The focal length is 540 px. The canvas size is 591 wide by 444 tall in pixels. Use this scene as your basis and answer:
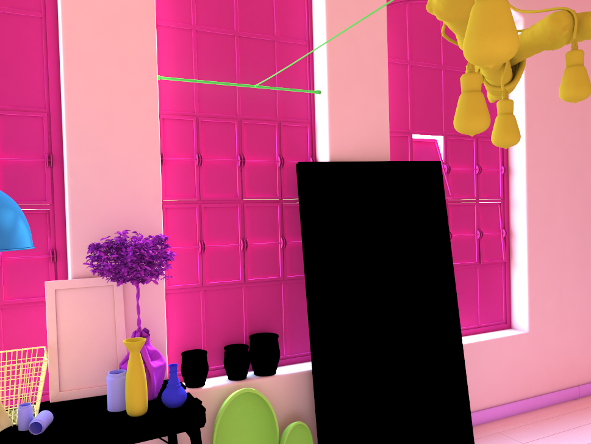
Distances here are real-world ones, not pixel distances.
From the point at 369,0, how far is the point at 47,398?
3.54m

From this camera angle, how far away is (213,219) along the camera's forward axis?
3772mm

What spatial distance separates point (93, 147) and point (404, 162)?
2191 millimetres

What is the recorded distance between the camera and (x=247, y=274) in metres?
3.87

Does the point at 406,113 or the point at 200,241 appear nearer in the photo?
the point at 200,241

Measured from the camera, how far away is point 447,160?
15.5 ft

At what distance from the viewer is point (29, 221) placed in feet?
10.7

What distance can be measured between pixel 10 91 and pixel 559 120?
4.56m

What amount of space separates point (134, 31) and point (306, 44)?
134 cm

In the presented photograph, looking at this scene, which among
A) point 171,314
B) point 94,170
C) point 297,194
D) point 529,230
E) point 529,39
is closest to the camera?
point 529,39

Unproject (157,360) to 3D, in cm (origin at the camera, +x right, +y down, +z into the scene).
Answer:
(-78, 78, 304)

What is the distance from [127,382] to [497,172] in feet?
12.4

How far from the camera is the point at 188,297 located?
369cm

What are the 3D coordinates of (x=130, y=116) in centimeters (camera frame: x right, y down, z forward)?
(-101, -64, 331)

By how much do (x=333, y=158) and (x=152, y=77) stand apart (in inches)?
54.4

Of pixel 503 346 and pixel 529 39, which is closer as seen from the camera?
pixel 529 39

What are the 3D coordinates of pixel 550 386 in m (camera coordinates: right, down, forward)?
(2.37, 1.53, 5.02)

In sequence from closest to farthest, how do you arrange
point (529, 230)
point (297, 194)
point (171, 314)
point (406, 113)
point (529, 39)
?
point (529, 39), point (171, 314), point (297, 194), point (406, 113), point (529, 230)

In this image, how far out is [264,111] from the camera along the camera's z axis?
3960mm

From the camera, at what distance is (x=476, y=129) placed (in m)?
1.53

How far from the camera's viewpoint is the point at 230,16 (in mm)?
3844

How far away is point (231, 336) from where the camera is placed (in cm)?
383

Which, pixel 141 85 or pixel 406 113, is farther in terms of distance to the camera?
pixel 406 113
